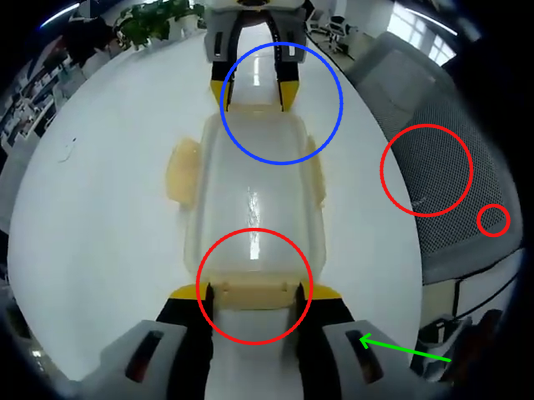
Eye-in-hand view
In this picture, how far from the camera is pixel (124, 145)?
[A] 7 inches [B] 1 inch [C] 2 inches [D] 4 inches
[A]
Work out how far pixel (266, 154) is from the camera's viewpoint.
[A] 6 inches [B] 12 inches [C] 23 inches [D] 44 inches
[A]
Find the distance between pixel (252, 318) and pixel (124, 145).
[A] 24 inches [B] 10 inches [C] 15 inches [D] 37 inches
[B]
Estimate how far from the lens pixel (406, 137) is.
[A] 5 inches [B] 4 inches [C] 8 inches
[C]
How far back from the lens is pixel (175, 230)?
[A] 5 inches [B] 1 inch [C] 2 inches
[A]
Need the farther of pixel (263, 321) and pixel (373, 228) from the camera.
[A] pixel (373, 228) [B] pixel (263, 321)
[A]
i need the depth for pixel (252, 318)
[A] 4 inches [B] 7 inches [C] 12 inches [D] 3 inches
[A]
